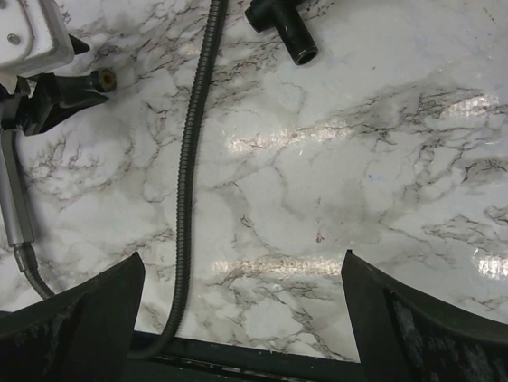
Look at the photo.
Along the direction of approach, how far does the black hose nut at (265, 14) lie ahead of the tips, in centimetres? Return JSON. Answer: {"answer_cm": 21.4}
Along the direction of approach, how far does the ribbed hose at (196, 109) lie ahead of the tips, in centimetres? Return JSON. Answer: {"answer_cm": 20.3}
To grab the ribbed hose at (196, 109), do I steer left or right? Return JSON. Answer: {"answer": "left"}
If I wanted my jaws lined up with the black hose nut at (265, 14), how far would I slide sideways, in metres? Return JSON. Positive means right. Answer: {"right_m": 0.014}
